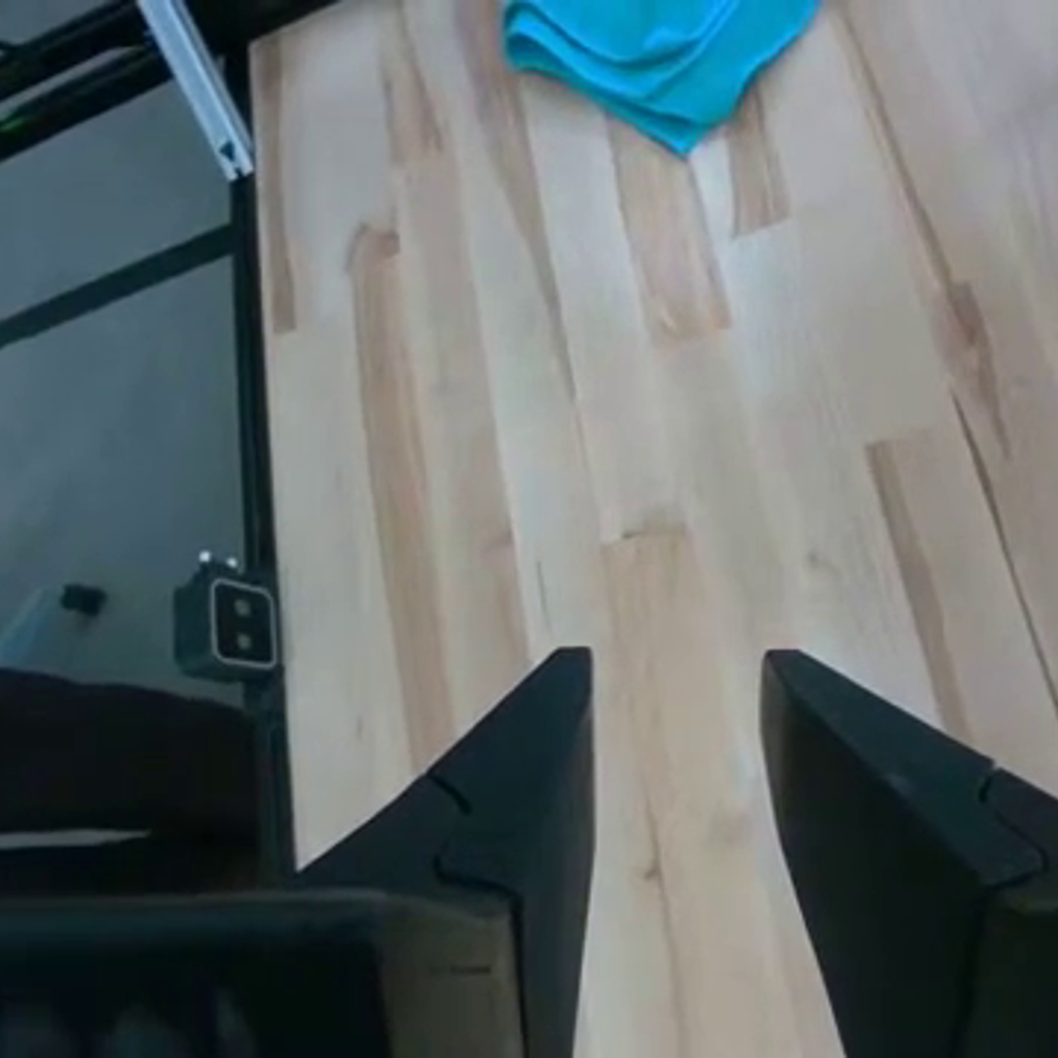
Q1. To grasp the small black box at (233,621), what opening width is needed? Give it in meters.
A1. I'd estimate 0.049 meters.

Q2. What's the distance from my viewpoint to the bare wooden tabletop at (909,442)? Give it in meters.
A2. Estimated at 0.437 meters.

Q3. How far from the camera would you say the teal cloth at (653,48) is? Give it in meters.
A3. Roughly 0.523 meters.

